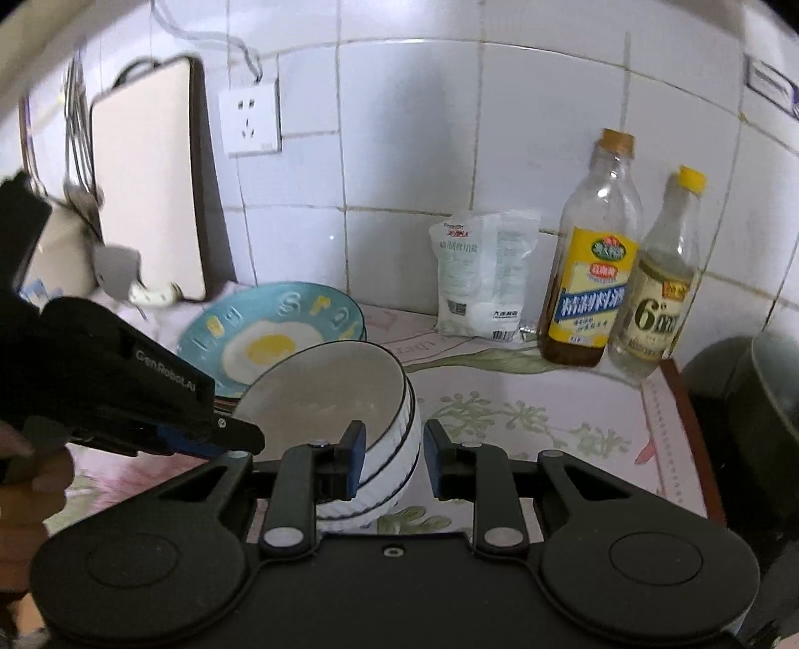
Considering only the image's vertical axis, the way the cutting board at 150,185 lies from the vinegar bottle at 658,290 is up.
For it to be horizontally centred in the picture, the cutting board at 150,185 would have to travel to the right.
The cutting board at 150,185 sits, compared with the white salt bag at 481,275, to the left in the photo.
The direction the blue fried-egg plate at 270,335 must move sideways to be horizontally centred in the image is right.
